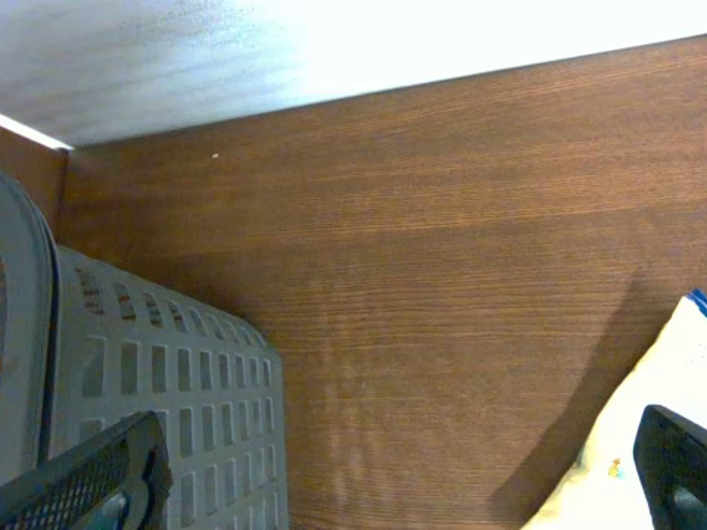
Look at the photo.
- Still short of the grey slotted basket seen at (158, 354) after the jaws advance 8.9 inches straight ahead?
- No
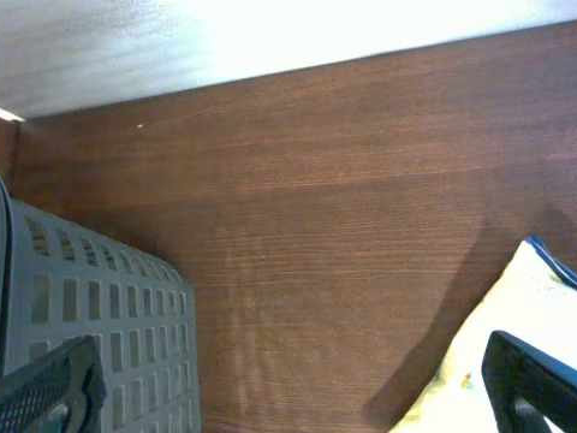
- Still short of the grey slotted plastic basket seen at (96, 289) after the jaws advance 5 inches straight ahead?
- Yes
